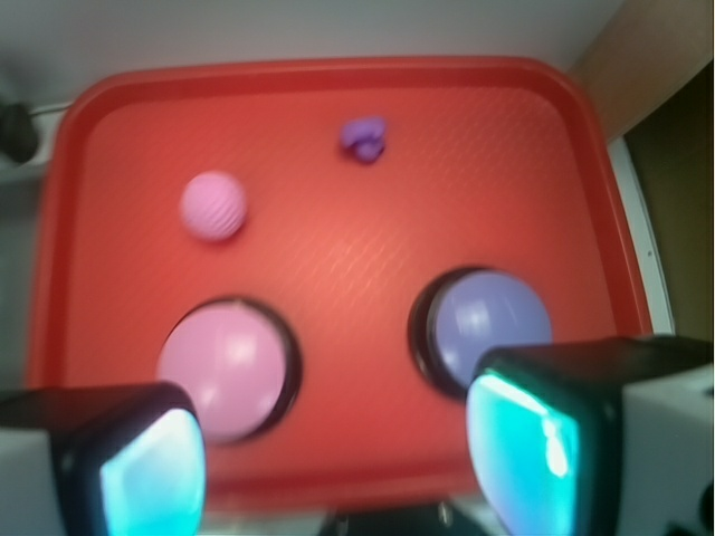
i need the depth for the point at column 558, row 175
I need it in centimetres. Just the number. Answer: 27.2
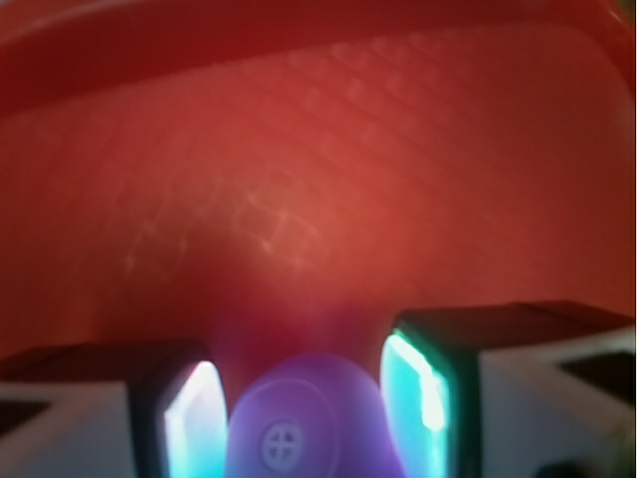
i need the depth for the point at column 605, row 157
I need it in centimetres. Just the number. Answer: 10.0
